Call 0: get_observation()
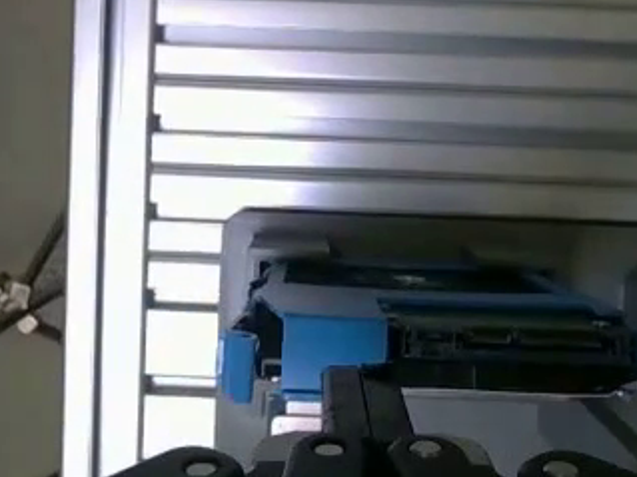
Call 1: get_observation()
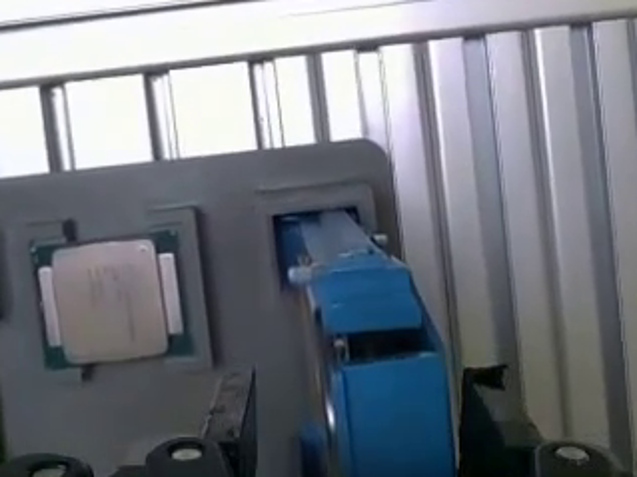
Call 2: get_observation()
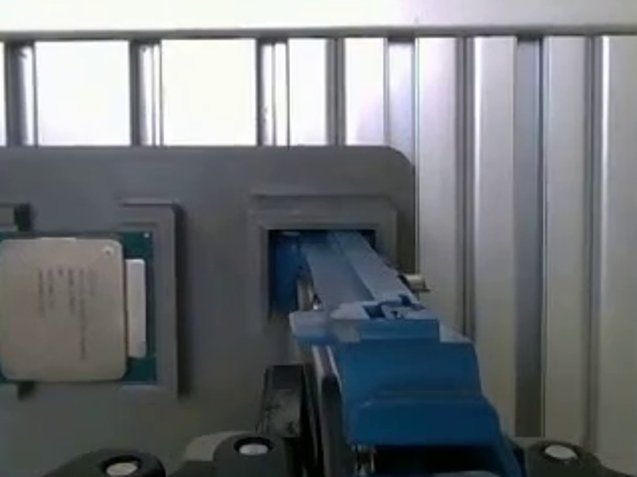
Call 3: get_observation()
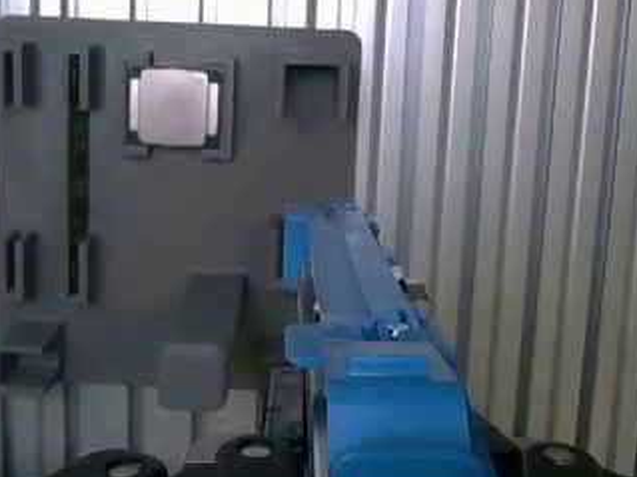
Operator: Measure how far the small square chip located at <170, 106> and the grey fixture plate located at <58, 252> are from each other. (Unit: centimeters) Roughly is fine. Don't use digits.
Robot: Eleven centimetres
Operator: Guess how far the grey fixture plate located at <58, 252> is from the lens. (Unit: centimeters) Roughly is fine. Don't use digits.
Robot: Forty-six centimetres
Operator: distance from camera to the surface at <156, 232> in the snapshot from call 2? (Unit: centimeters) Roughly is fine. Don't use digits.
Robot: Twenty-four centimetres
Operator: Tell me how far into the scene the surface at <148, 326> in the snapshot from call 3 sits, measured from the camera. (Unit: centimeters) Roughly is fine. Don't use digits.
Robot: Forty-seven centimetres
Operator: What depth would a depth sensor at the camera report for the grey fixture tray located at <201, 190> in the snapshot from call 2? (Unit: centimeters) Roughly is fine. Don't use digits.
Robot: Twenty-four centimetres
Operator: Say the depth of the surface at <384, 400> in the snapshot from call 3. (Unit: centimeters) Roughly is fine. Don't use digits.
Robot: Eleven centimetres
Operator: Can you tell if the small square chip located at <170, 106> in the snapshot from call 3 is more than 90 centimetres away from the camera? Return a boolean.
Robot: False
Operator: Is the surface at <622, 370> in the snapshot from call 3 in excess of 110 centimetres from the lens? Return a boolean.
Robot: False
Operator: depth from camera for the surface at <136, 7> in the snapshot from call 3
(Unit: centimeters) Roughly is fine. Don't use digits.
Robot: Forty-four centimetres
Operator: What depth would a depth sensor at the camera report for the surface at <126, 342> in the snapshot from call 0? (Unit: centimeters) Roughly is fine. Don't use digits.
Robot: Thirty-six centimetres
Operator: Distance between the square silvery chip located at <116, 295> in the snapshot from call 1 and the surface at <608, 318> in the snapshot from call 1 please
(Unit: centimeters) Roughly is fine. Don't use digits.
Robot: Eighteen centimetres
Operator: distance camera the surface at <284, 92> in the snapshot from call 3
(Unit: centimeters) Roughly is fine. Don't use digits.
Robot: Forty-three centimetres
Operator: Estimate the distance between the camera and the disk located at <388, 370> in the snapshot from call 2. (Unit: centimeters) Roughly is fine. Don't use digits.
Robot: Eleven centimetres
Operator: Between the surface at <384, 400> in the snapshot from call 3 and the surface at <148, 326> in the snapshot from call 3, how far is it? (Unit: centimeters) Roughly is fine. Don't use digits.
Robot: Thirty-eight centimetres
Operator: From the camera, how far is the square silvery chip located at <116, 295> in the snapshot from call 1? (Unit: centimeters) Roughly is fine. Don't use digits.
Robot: Twenty-eight centimetres
